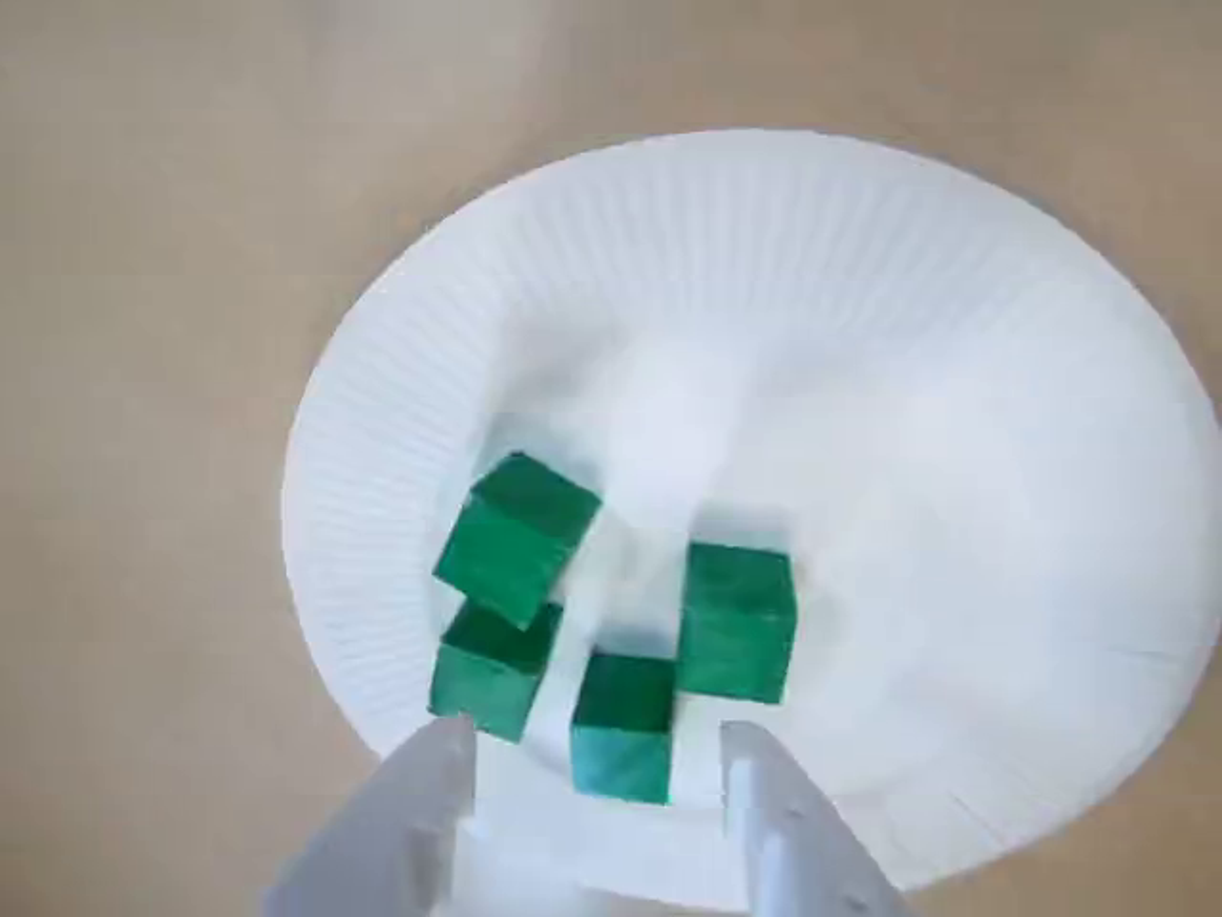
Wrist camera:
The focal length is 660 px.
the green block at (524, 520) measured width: 2cm
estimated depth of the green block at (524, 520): 12cm
